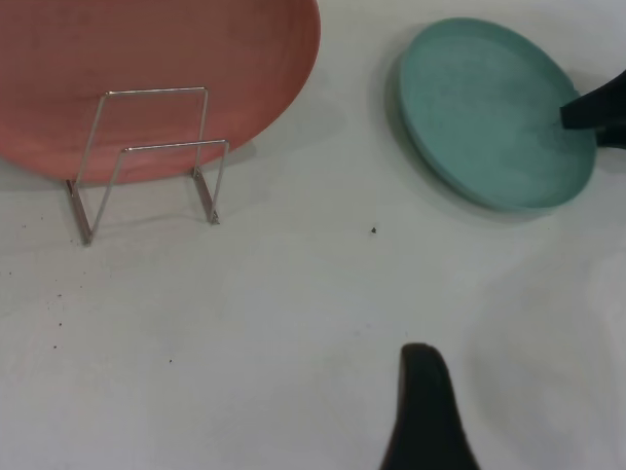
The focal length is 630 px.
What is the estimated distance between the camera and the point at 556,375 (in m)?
0.48

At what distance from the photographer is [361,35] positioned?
1.833ft

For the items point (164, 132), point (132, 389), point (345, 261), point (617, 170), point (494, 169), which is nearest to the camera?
point (132, 389)

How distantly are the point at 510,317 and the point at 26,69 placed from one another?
1.220 ft

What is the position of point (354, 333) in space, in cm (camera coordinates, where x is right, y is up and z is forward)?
(2.9, -6.9, 43.6)

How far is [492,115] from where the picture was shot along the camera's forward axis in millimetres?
566

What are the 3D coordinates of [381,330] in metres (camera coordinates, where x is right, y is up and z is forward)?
(0.049, -0.068, 0.445)

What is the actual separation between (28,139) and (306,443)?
0.25 meters

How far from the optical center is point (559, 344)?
496mm

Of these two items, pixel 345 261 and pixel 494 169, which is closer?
pixel 345 261

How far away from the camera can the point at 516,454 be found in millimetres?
442

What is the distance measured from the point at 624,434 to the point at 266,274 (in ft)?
0.99

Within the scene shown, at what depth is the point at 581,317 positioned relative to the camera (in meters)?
0.52

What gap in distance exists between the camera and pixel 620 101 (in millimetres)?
538

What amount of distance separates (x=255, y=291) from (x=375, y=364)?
0.318 ft

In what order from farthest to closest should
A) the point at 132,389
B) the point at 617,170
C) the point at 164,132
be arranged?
1. the point at 617,170
2. the point at 164,132
3. the point at 132,389

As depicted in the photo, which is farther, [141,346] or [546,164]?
[546,164]

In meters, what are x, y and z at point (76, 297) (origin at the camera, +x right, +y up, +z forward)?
(-0.142, -0.038, 0.381)

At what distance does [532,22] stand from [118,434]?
0.56 meters

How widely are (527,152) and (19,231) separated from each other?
1.358 feet

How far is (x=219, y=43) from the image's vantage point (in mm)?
368

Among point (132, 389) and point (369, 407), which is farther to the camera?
point (369, 407)

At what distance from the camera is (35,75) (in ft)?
1.10
